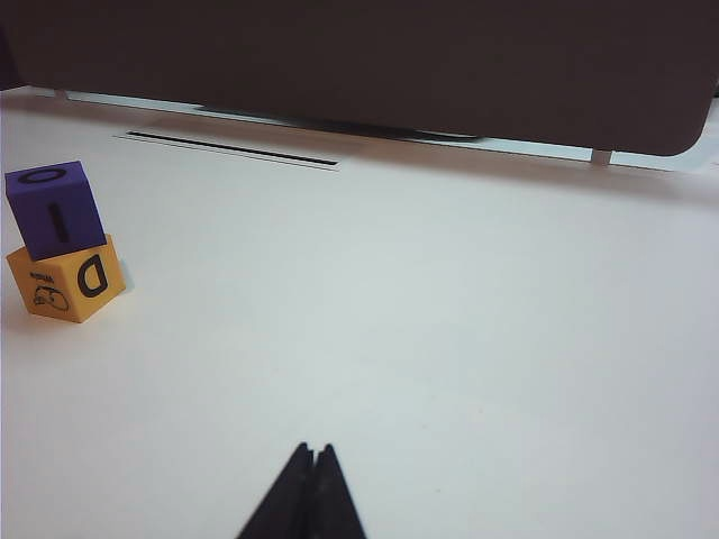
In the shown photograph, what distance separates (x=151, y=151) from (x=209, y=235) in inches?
12.28

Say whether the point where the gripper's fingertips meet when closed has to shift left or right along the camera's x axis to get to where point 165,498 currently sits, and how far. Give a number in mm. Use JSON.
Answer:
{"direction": "left", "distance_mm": 92}

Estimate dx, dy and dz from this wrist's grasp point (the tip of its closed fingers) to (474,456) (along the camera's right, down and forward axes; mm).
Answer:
(68, 65, 183)

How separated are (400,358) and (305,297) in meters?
0.105

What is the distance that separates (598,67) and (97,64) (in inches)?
32.88

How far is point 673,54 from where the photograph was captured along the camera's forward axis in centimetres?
57.7

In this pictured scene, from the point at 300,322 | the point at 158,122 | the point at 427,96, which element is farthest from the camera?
the point at 158,122

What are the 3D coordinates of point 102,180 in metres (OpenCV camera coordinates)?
(-0.331, -0.110, 0.645)

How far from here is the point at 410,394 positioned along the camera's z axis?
12.53 inches

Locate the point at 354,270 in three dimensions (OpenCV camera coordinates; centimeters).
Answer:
(-1.0, 0.2, 45.0)

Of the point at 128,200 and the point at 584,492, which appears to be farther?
the point at 128,200

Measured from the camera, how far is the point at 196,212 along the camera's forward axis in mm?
558

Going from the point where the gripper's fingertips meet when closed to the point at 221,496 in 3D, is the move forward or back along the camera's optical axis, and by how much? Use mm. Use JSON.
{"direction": "forward", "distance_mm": 162}

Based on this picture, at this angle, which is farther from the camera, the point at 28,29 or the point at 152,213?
the point at 28,29

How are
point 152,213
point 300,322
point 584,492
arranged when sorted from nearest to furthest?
point 584,492, point 300,322, point 152,213

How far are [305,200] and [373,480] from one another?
376mm

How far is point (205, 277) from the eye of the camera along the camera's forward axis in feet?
1.445

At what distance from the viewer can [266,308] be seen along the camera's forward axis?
39.9 cm

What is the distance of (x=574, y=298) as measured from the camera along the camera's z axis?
0.409 meters

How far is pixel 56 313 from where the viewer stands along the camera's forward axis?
38.6 cm

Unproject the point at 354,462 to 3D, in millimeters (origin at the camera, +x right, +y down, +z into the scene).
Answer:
(-6, 105, 276)

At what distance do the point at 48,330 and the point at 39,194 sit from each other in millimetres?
100

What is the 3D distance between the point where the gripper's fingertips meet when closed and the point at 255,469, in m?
0.196

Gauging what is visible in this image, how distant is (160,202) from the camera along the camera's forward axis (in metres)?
0.580

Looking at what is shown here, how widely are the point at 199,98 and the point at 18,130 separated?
11.76 inches

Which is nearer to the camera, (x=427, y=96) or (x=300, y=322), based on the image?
(x=300, y=322)

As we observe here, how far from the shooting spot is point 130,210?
56.2cm
